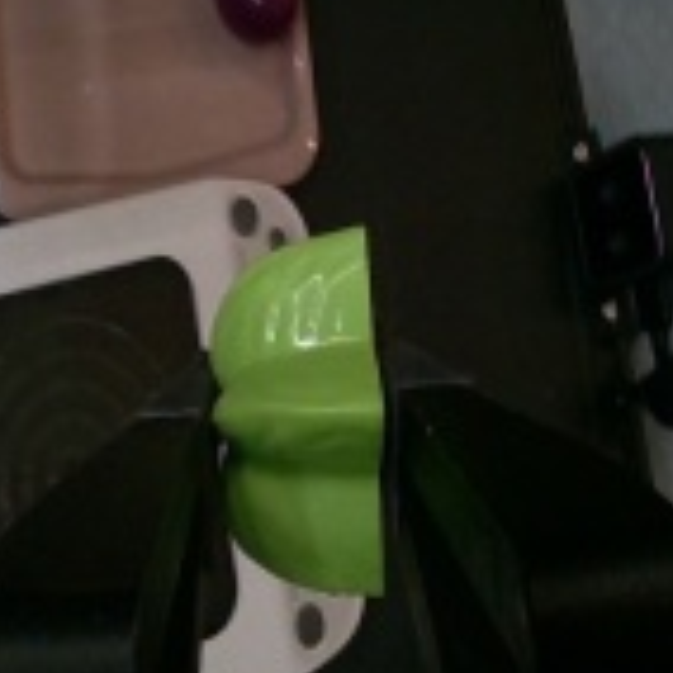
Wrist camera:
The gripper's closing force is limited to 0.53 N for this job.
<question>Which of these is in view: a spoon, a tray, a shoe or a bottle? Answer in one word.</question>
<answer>Tray</answer>
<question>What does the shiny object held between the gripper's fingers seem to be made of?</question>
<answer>It seems to be made of glossy plastic.</answer>
<question>If I'm looking through this camera, how far away is the spot at pixel 386,116? Give it in inches.</question>
<answer>13.7 inches</answer>
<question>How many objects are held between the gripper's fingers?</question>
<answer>Just one</answer>
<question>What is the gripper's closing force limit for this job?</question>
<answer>The closing force limit is 0.53 N.</answer>
<question>closest to cam between the spot at 87,409 and the spot at pixel 239,163?</question>
<answer>the spot at 87,409</answer>
